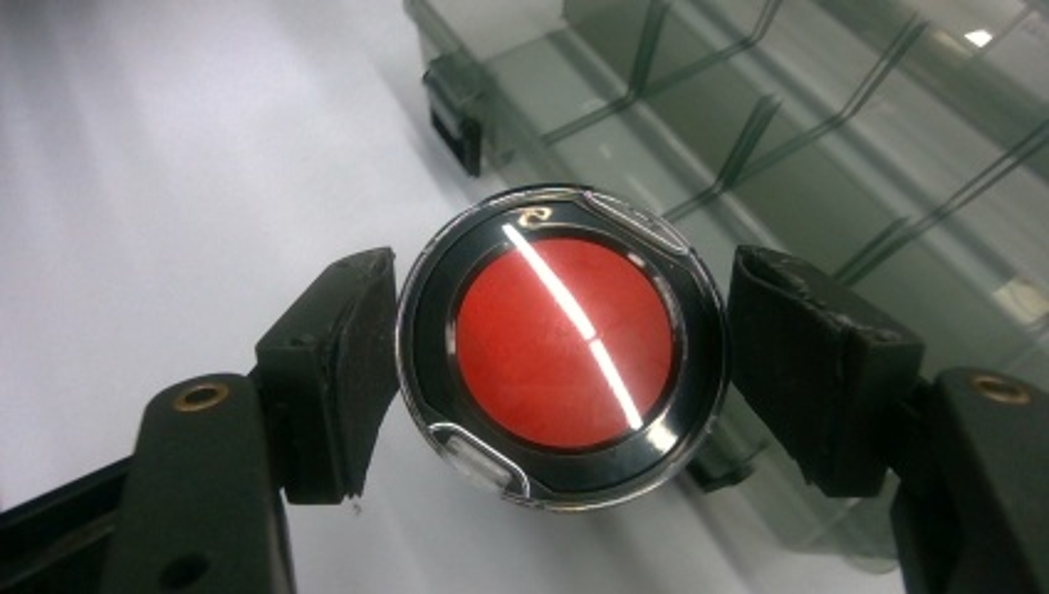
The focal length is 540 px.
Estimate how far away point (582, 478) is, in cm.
8.4
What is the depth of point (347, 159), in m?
0.187
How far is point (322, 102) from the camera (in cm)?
19.8
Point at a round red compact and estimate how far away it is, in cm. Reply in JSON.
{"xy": [562, 335], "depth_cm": 9.0}
